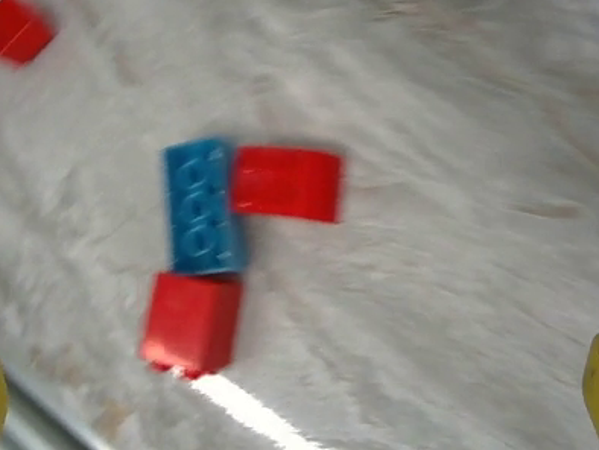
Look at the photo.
Sideways direction for the blue brick at 206,230 to reach alignment with the gripper, in image terms: right.
Shifting the red lego at 277,181 onto where the blue brick at 206,230 is means going, along the camera's axes, 33 millimetres to the left, 23 millimetres down and 4 millimetres forward.
